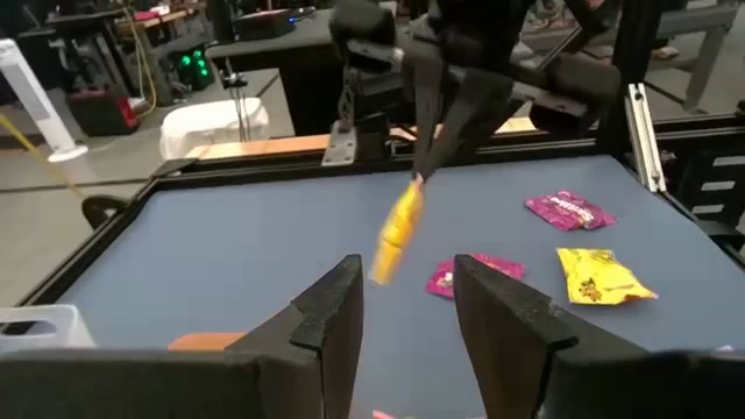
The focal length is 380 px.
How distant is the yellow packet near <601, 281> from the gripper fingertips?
12in.
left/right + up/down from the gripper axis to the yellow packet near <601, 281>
Right 8in and down 5in.
